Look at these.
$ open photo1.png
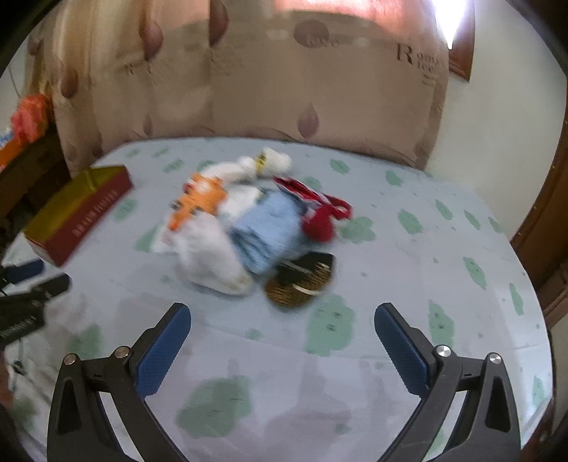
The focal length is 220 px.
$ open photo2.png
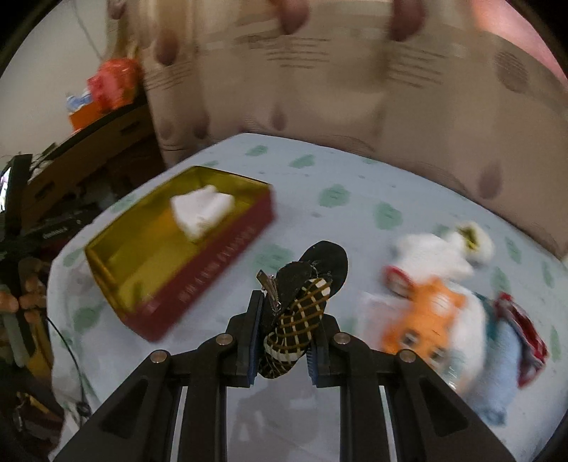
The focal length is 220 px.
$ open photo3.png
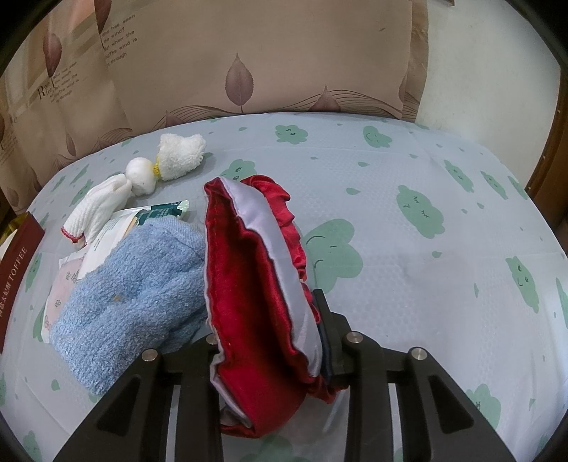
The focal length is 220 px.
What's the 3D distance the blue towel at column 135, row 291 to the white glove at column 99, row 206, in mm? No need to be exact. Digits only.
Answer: 122
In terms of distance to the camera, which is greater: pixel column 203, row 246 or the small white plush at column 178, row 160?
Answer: small white plush at column 178, row 160
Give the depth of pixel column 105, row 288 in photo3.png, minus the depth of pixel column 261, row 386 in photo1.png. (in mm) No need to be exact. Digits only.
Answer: -71
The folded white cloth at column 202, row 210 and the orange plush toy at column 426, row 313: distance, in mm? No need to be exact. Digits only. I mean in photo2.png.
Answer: 277
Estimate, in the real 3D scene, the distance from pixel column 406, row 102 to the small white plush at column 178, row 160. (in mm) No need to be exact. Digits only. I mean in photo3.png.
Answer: 371
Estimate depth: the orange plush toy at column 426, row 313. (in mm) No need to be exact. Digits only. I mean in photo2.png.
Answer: 141
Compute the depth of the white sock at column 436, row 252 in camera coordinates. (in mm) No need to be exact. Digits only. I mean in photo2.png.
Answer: 187
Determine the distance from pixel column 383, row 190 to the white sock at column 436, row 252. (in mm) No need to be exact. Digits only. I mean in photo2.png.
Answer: 183
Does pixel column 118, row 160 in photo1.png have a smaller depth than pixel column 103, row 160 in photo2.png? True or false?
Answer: True
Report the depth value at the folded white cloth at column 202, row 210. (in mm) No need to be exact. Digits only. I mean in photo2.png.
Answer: 275
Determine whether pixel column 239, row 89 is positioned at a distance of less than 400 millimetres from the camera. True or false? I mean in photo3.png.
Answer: True
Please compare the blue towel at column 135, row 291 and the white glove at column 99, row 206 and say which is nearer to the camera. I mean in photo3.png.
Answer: blue towel
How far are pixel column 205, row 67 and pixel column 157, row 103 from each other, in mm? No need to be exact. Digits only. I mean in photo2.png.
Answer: 204
